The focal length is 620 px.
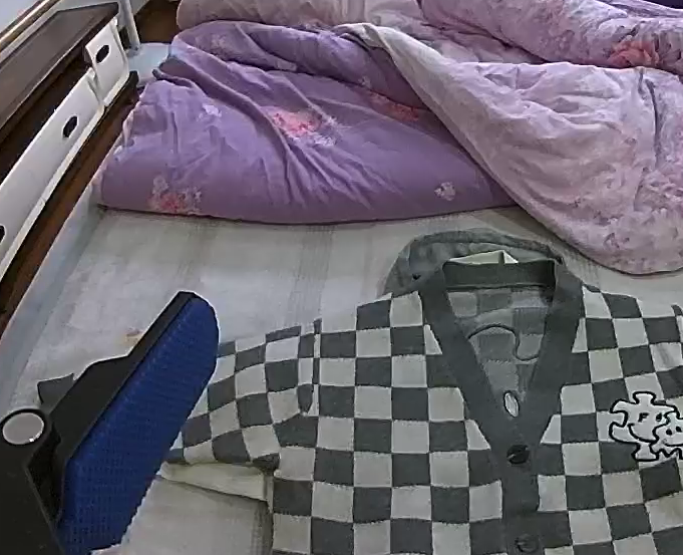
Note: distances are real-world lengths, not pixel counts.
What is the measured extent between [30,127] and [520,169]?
1.650 meters

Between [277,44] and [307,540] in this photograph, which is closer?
[307,540]

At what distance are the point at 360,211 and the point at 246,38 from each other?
1.934 ft

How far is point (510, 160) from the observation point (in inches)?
38.23

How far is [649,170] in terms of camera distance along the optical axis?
2.976ft

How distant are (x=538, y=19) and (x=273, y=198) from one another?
2.275ft

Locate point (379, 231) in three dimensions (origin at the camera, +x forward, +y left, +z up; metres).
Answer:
(1.041, -0.064, 0.078)

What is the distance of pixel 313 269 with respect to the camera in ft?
3.305

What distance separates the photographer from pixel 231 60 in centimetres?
133.9

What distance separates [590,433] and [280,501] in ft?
1.245

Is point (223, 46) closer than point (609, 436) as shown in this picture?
No

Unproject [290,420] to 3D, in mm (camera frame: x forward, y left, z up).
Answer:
(776, 69, -183)

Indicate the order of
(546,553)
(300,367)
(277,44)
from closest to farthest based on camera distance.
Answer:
(546,553)
(300,367)
(277,44)

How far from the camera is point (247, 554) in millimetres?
686

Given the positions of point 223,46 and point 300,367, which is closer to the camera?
point 300,367

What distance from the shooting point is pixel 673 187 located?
874 mm

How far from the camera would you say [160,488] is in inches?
29.73

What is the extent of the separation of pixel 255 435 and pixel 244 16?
1.066 m

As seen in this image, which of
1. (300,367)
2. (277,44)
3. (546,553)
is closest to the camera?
(546,553)

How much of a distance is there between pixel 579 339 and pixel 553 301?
0.070 meters

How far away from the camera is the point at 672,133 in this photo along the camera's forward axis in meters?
0.917

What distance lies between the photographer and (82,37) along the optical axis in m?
2.115

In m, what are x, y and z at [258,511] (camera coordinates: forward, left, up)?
(0.723, 0.111, -0.292)
